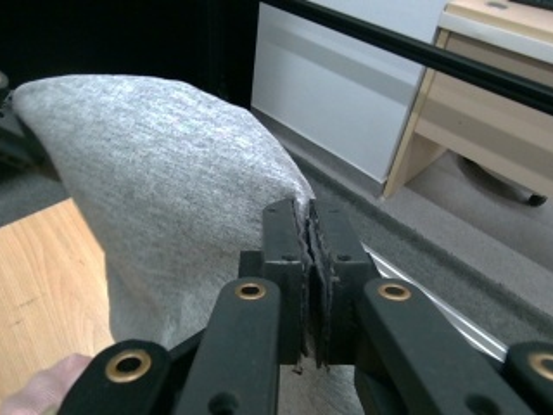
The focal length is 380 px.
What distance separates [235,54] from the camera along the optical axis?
136.3 centimetres

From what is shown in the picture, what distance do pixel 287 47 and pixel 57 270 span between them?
130.1 cm

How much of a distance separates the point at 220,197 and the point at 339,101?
4.666 ft

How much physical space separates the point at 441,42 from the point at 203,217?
1.21m

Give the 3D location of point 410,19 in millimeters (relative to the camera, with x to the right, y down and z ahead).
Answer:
(401, -562, 1127)

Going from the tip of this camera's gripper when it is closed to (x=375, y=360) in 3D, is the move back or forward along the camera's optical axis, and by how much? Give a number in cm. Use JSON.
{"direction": "back", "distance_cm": 4.4}

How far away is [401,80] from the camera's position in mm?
1235

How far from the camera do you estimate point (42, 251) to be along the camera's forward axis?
1.630ft

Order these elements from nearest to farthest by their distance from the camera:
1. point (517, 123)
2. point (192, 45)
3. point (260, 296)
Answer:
1. point (260, 296)
2. point (517, 123)
3. point (192, 45)

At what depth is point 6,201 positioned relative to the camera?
1353mm

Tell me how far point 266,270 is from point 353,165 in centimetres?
152.3

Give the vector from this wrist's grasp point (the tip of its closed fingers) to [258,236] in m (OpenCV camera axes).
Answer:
(-0.012, 0.003, 0.007)

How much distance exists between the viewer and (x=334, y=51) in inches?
53.64

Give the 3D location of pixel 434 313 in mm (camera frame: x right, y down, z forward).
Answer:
(27, 18, 64)

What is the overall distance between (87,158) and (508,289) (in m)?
1.41

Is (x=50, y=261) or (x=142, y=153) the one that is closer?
(x=142, y=153)

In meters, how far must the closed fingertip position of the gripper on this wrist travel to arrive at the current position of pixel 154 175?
0.05

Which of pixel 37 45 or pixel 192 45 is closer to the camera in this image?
pixel 37 45

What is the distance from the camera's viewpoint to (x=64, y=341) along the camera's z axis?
413mm

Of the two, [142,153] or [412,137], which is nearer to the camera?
[142,153]

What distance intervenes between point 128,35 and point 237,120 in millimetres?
1370

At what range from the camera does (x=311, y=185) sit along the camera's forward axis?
155.8cm

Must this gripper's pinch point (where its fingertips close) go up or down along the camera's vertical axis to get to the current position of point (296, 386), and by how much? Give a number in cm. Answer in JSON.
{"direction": "down", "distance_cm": 4.2}

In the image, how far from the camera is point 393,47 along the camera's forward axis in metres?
0.90

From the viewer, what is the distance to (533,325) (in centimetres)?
114.7

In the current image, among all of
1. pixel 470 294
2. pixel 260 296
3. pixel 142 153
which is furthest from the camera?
pixel 470 294

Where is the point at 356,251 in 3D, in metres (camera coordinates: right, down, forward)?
(0.017, 0.010, 0.082)
